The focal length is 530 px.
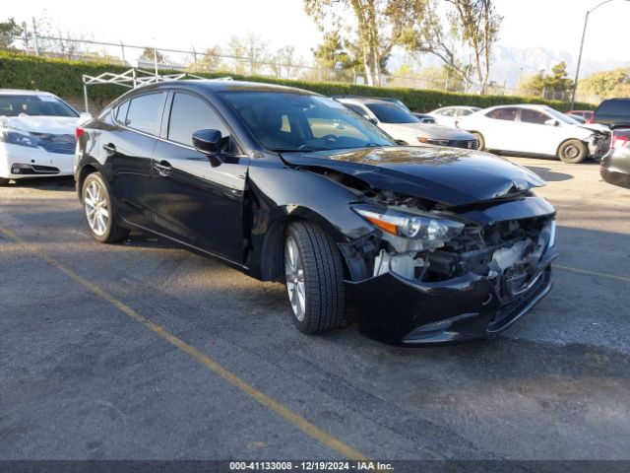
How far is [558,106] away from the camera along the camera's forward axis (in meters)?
37.1

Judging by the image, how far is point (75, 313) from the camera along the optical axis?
3.86 meters

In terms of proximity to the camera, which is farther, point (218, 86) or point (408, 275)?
point (218, 86)

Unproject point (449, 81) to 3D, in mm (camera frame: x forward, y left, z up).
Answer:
(36000, -9141, 10548)

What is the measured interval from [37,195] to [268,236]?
5784 mm

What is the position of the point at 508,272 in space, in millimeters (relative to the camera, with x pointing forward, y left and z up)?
(3152, -1152, -214)

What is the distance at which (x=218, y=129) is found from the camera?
402 cm

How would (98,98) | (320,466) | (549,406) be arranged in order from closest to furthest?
(320,466) → (549,406) → (98,98)

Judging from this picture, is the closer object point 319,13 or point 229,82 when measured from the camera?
point 229,82

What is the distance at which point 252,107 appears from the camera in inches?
163

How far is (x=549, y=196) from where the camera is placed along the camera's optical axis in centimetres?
891

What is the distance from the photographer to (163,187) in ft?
14.5

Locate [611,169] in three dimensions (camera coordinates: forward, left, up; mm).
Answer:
(8555, -4798, 1074)

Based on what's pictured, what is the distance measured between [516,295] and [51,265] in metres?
4.04

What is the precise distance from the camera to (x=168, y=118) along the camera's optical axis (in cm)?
452

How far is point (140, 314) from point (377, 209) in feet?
6.44

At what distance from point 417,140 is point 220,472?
8507 mm

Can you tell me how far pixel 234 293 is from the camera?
14.1 ft

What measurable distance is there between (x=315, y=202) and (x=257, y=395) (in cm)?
118

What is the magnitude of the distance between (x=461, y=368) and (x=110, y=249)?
377 cm

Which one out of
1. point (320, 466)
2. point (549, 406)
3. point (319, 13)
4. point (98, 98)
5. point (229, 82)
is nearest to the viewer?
point (320, 466)

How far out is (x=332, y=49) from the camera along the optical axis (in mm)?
53844

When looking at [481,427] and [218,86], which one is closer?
[481,427]
